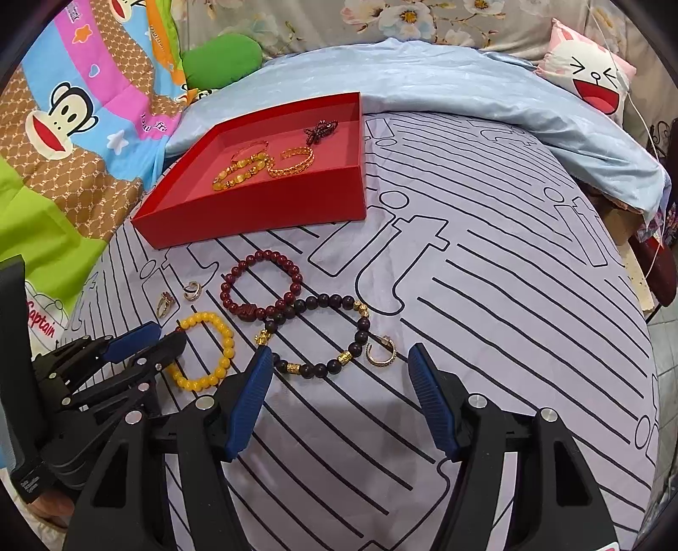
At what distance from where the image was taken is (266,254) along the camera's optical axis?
199 mm

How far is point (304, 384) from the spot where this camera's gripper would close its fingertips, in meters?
0.034

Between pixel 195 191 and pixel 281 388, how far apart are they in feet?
0.955

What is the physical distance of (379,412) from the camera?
0.420ft

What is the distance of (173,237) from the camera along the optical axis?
22.7cm

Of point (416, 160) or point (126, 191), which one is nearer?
point (416, 160)

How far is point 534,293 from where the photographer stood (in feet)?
0.475

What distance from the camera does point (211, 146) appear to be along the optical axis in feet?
1.095

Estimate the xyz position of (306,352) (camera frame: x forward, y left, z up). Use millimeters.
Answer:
(156, 21, -41)

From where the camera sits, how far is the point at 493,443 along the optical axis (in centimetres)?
5.4

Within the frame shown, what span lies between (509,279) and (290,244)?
16.7 centimetres

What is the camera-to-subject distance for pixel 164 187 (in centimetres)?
25.0

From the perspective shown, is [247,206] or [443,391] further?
[247,206]

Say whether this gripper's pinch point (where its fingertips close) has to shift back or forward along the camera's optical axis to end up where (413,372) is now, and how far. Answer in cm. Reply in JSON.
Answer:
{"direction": "back", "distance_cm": 1.8}

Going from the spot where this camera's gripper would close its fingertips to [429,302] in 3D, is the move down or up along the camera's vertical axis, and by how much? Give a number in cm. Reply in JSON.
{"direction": "up", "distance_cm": 2.6}

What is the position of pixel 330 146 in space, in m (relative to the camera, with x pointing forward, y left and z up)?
(0.295, 0.013, 0.172)

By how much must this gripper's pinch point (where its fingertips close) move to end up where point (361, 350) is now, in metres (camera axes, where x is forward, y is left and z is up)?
(0.019, -0.011, -0.001)

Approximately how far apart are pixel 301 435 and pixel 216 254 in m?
0.171

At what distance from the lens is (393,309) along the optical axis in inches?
6.31

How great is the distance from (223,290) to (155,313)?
81 millimetres

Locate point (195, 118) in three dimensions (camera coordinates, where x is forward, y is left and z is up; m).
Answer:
(0.437, 0.325, 0.375)

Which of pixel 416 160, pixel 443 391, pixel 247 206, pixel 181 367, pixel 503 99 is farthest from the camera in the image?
pixel 503 99

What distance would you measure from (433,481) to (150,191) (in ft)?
1.753

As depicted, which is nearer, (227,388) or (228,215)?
(227,388)

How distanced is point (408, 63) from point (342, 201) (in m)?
0.616

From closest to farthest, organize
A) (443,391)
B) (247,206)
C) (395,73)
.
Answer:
(443,391)
(247,206)
(395,73)

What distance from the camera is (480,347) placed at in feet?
0.444
